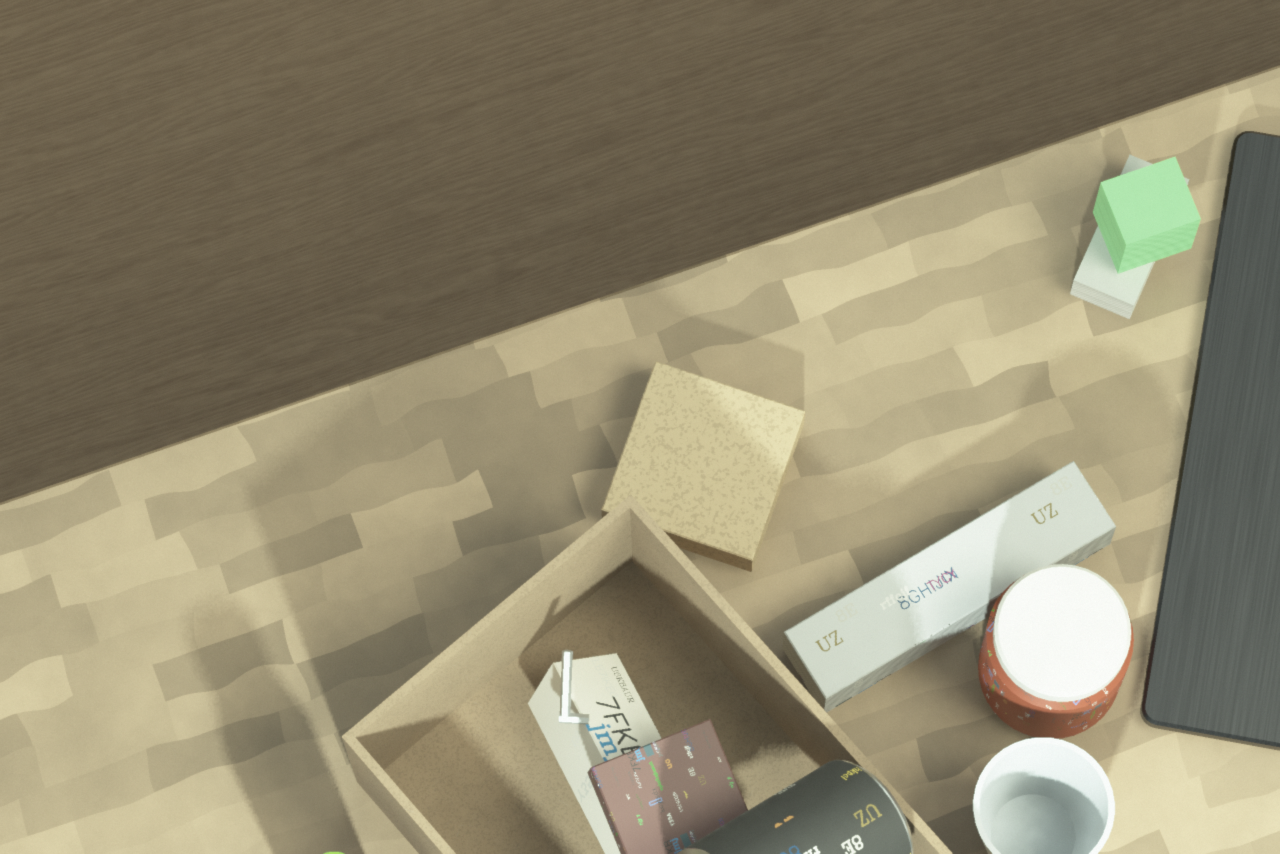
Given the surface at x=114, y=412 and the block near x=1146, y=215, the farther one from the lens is the surface at x=114, y=412.
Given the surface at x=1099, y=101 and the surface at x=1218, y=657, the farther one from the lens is the surface at x=1099, y=101.
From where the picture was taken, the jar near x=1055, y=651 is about 2.5 metres away.
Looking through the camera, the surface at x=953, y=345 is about 2.7 metres away.
